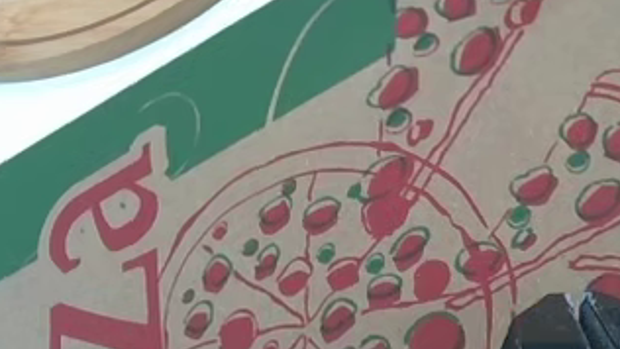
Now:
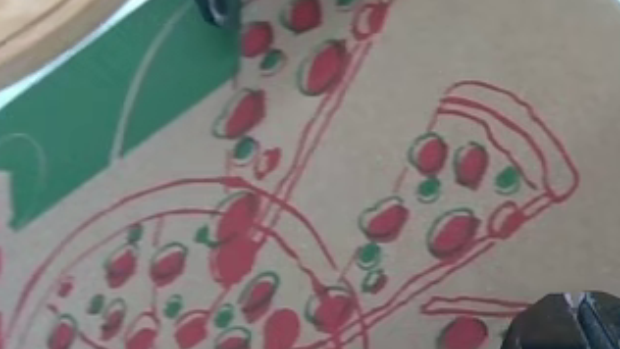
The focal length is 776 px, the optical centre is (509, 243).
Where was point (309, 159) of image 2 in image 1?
[460, 130]
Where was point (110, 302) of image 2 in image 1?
[264, 247]
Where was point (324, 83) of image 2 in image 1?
[477, 65]
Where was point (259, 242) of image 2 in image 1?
[411, 200]
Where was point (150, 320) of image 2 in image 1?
[303, 264]
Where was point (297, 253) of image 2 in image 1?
[448, 212]
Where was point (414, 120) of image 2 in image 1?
[565, 101]
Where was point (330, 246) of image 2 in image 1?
[481, 206]
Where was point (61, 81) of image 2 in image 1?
[217, 50]
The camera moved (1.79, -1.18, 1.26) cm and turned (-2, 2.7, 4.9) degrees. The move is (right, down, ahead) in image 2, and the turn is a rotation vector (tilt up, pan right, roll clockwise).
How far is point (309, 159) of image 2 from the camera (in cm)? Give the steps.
Same point in image 1: (460, 130)
Lens distortion: small
With the camera's turn undone = (460, 130) rotated by (2, -2.7, -4.9) degrees = (412, 108)
Parallax in x = 412 − 309 = 103 px
Pixels from centre = 412 − 509 = -97 px
Depth = (focal length × move right − pixels from centre × move ahead) ÷ parallax = (776 × 1.79 − (-97) × 1.26) ÷ 103 = (1389.04 − (-122.22)) ÷ 103 = 1511.26 ÷ 103 = 14.7 cm
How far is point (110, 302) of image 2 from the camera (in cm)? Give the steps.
Same point in image 1: (264, 247)
Lens distortion: small
With the camera's turn undone = (264, 247) rotated by (2, -2.7, -4.9) degrees = (223, 243)
Parallax in x = 223 − 110 = 113 px
Pixels from centre = 223 − 509 = -286 px
Depth = (focal length × move right − pixels from centre × move ahead) ÷ parallax = (776 × 1.79 − (-286) × 1.26) ÷ 113 = (1389.04 − (-360.36)) ÷ 113 = 1749.4 ÷ 113 = 15.5 cm
